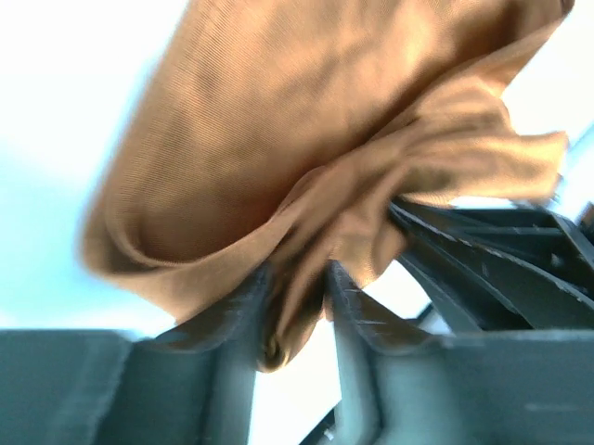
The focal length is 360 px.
### Give me the depth of the spot at pixel x=213, y=128. [inches] Number only.
5

### Checking: how far is the spot at pixel x=491, y=130 from the spot at pixel x=46, y=92 in inches? Number only.
8

### How far apart are the spot at pixel x=213, y=128 and the spot at pixel x=432, y=171 in real space, point to point in inches? Number only.
5

### How far does the camera sit from the spot at pixel x=432, y=171 in inches? Number only.
7

### Could you work out the distance between the spot at pixel x=283, y=57 and the spot at pixel x=541, y=260 in inches? Number only.
5

### Of the two, the spot at pixel x=284, y=160 and the spot at pixel x=491, y=130, which one is farther back?
spot at pixel x=491, y=130

### Could you check if the spot at pixel x=541, y=260 is closer to the camera than 10 inches?
yes

### Where along the depth axis is the spot at pixel x=46, y=92, counting from the camera in inches? Number only.
3

